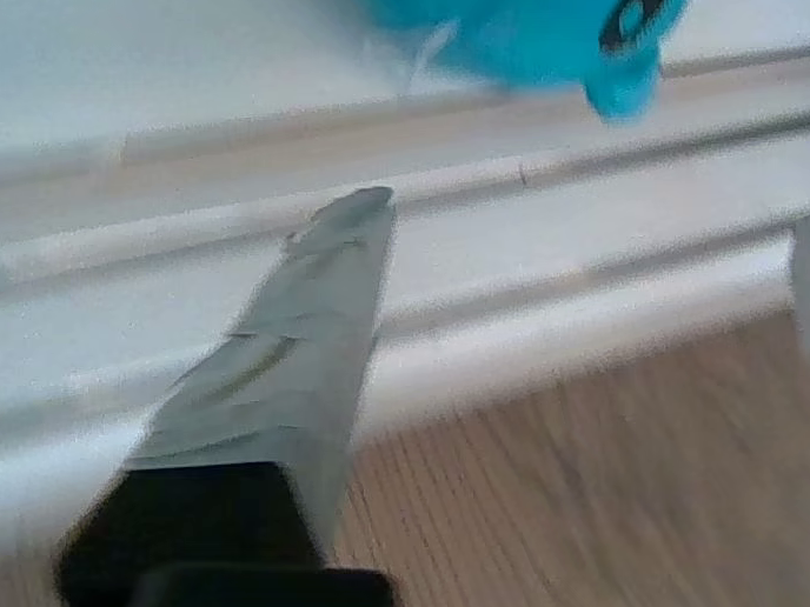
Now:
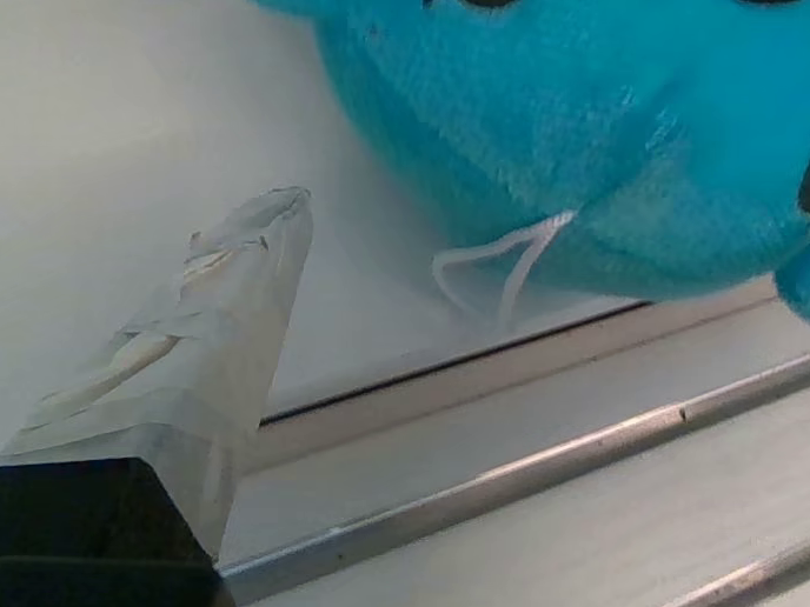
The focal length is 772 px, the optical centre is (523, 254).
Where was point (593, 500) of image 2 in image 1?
[450, 222]
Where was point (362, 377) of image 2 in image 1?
[299, 116]
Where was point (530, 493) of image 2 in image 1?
[408, 211]
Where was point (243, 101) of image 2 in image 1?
out of view
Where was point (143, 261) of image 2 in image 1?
[140, 6]
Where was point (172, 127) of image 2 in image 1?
out of view
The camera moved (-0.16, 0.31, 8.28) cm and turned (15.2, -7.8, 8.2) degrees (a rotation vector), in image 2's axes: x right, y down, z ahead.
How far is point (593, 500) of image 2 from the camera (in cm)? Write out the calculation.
In image 1: (450, 222)
Lens distortion: small
With the camera's turn undone = (450, 222) rotated by (-15.2, 7.8, -8.2) degrees = (566, 433)
Parallax in y = 433 − 500 = -67 px
Pixels from centre = 433 − 254 = 179 px
Depth = (focal length × move down − pixels from centre × move ahead) / parallax = (772 × 0.31 − 179 × 8.28) / (-67) = (239.32 − 1482.12) / (-67) = -1242.8 / (-67) = 18.5 cm
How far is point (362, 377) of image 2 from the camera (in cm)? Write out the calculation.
In image 1: (299, 116)
Lens distortion: small
With the camera's turn undone = (299, 116) rotated by (-15.2, 7.8, -8.2) degrees = (408, 348)
Parallax in x = 408 − 362 = 46 px
Pixels from centre = 408 − 523 = -115 px
Depth = (focal length × move right − pixels from centre × move ahead) / parallax = (772 × (-0.16) − (-115) × 8.28) / 46 = (-123.52 − (-952.2)) / 46 = 828.68 / 46 = 18.0 cm
